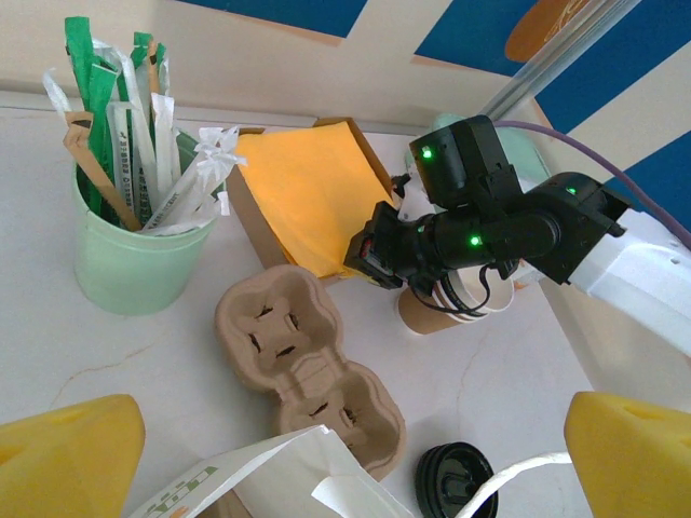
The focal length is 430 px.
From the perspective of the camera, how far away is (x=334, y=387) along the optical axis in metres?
0.406

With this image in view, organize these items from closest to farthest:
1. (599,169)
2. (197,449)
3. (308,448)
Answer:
(308,448), (197,449), (599,169)

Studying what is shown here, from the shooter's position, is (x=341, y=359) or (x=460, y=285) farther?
(x=460, y=285)

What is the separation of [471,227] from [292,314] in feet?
0.644

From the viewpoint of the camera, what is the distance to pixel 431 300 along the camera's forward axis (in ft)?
1.590

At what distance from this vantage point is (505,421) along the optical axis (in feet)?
1.868

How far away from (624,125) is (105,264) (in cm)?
76.0

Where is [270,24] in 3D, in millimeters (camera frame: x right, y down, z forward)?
(-91, -282, 507)

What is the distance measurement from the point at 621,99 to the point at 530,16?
7.86 inches

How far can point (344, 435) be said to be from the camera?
1.336 ft

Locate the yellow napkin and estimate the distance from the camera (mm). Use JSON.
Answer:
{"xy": [308, 189], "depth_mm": 534}

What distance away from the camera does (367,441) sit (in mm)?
401

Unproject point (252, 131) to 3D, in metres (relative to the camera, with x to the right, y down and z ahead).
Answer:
(-0.115, -0.156, 0.519)

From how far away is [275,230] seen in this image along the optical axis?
478 millimetres

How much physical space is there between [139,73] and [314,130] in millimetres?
325

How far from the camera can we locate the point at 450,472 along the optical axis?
45.9 centimetres

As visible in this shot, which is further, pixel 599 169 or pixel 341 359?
pixel 599 169

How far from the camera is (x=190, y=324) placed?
42.7 cm
